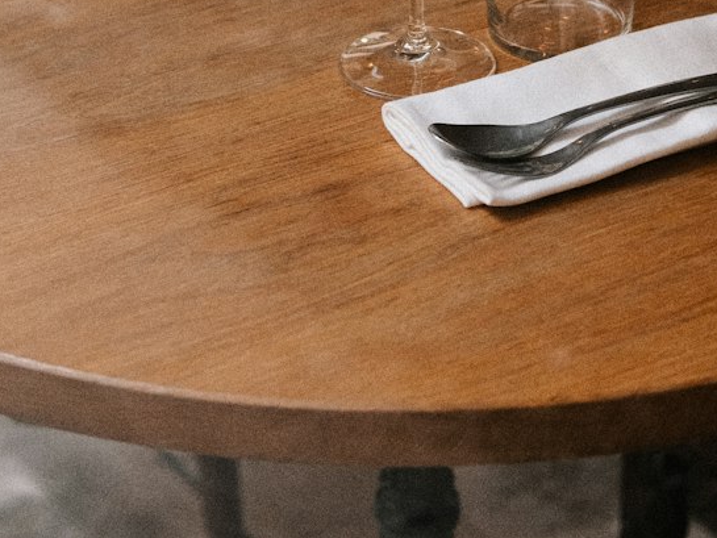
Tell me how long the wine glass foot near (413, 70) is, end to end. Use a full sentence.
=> In the real world, the longest dimension of the wine glass foot near (413, 70) is about 0.07 m.
